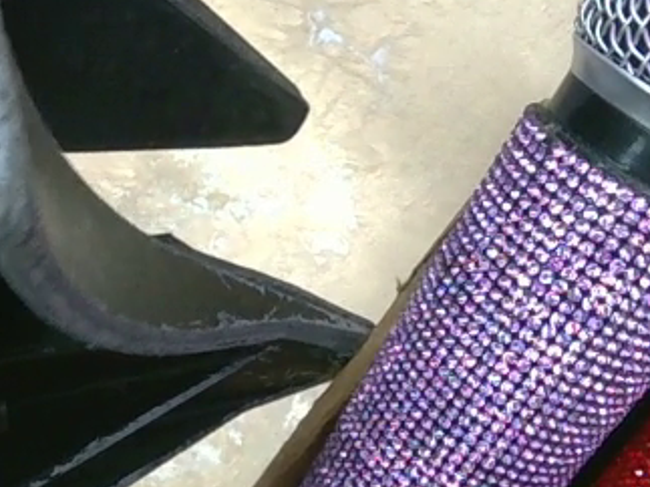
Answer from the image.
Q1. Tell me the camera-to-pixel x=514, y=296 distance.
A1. Seen from the camera, pixel x=514, y=296 lies at a depth of 124 millimetres.

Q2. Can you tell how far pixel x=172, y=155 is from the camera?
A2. The z-distance from the camera to pixel x=172, y=155 is 342 millimetres.

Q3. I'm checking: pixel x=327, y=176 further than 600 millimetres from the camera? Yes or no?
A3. No

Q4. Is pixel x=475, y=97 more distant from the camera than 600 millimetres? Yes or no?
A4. No

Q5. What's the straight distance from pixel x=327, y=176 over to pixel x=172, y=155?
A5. From pixel x=327, y=176 to pixel x=172, y=155 it is 67 millimetres.

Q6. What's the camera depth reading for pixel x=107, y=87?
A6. From the lens, pixel x=107, y=87 is about 170 millimetres away.

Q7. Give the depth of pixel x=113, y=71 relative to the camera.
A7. The camera sees pixel x=113, y=71 at a depth of 167 millimetres.

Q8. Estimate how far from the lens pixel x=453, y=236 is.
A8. Relative to the camera, pixel x=453, y=236 sits at a depth of 137 millimetres.

